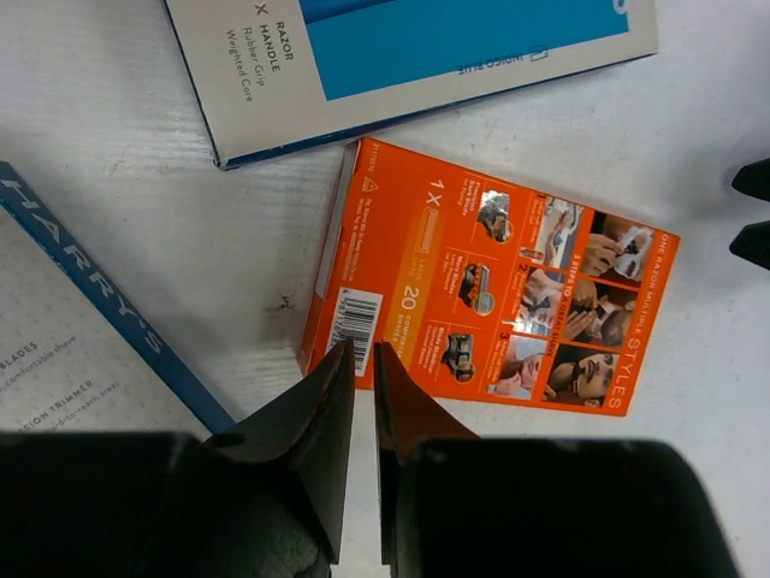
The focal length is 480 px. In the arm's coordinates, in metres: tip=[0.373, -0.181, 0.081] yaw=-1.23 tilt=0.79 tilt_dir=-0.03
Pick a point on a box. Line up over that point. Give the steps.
Box: at (511, 294)
Where the gripper would land: (336, 322)
Offset right in the image: about 0.079 m
Offset up in the image: about 0.008 m
Image right, in the arm's axes = (cos(yaw), sin(yaw)) = (cos(-1.23), sin(-1.23)) = (0.334, -0.942)
Image up, in the arm's axes = (-sin(yaw), cos(yaw)) = (0.942, 0.334)
Move = offset right * image right + offset up * image up = 0.079 * (0.334, -0.942) + 0.008 * (0.942, 0.334) = (0.034, -0.072) m
Target = tip + move = (0.373, -0.181) + (0.034, -0.072) = (0.407, -0.253) m
Length of the move = sqrt(0.034^2 + (-0.072)^2) = 0.080 m
Lined up before the move (within 0.02 m)? 0.080 >= 0.02, so no
